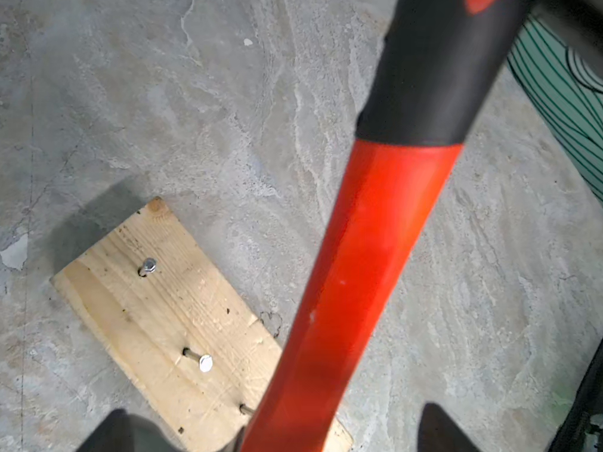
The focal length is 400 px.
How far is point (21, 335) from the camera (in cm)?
24.7
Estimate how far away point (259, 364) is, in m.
0.257
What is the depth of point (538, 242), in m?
0.447
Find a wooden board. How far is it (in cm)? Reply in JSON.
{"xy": [165, 312], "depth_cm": 24.4}
